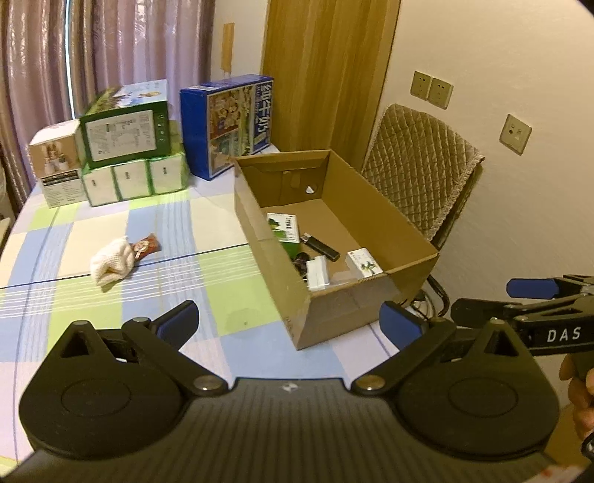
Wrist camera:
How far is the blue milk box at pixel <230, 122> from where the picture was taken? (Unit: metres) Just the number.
0.639
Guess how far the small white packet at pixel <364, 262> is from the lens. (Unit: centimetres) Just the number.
47.2
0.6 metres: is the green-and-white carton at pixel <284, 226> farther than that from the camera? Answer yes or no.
No.
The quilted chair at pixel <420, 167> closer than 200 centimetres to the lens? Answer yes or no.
Yes.
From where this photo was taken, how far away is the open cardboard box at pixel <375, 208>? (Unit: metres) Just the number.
0.476
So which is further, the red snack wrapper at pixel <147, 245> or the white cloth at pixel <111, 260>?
red snack wrapper
